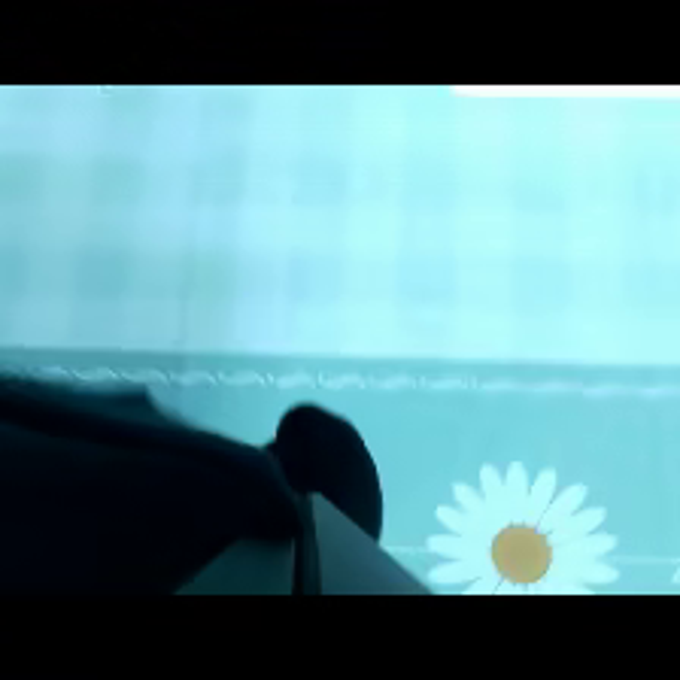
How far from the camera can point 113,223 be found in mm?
553

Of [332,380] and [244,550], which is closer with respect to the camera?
[244,550]

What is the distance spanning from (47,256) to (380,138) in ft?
0.920

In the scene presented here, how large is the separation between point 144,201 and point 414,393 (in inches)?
10.31

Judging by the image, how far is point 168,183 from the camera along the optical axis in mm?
558

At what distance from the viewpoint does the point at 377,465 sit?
49.0 cm

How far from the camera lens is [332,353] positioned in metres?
0.514

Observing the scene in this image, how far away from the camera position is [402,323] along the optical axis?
517 millimetres

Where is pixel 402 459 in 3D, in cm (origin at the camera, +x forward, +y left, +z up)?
(49.0, -7.5, -5.8)

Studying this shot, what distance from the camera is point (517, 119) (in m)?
0.547

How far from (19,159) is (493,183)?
0.381m

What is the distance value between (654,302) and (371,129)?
0.823 feet

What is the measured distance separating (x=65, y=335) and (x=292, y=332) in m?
0.174

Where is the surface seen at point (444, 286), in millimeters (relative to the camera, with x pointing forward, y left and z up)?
(521, -112, 68)

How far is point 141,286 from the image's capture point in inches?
21.19

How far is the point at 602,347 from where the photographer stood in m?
0.501

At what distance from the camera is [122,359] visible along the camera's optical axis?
52.4cm

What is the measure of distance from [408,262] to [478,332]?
75 mm

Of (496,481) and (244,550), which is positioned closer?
(244,550)

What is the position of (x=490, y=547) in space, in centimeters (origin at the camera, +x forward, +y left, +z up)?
(47.5, -13.3, -11.6)
